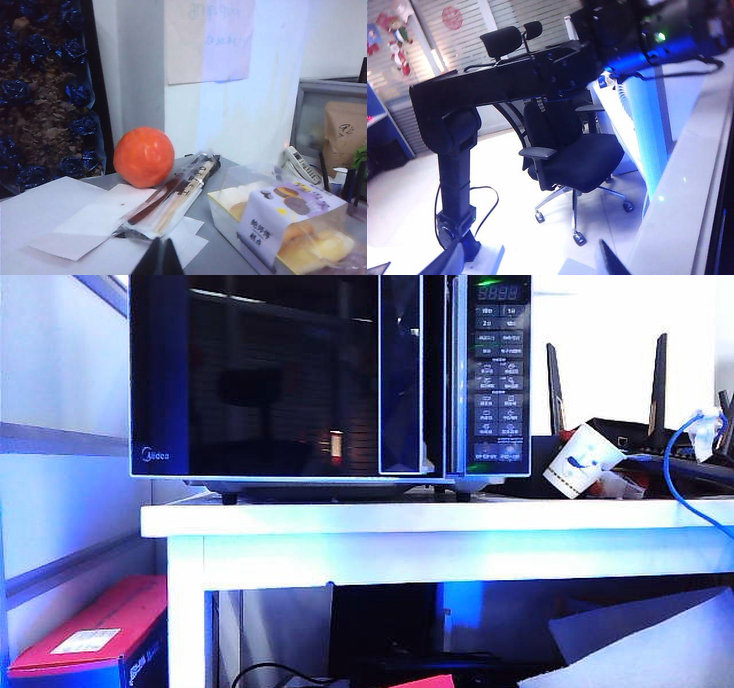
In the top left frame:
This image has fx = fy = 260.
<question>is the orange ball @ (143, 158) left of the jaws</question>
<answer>yes</answer>
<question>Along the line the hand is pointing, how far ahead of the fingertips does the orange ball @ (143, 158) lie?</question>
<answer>Looks like 19.2 cm.</answer>
